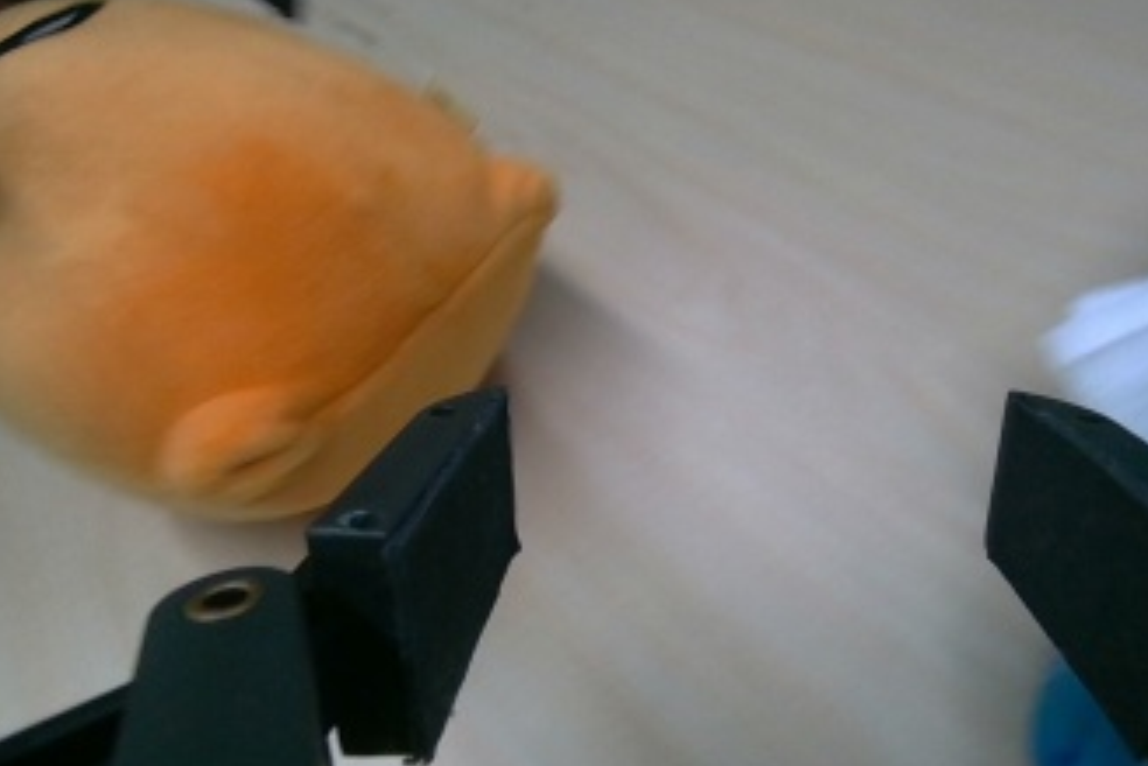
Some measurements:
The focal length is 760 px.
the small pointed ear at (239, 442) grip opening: 2.8 centimeters
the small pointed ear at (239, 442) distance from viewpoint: 14.4 centimeters
